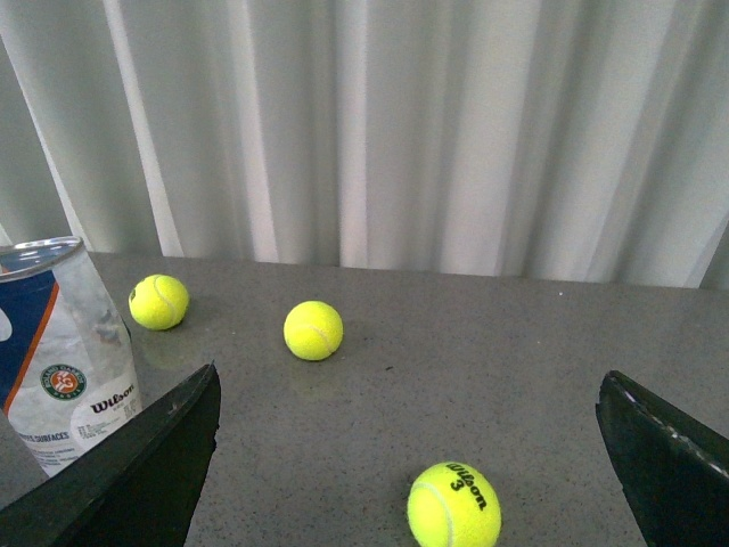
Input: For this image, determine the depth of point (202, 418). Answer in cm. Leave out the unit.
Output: 9.0
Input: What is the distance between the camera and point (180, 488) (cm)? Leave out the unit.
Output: 8.3
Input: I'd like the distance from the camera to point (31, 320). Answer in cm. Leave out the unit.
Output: 27.0
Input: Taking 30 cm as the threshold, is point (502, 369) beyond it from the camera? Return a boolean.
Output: True
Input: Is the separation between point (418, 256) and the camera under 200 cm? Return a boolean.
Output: True
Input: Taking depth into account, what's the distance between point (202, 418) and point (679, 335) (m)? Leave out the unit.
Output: 0.673
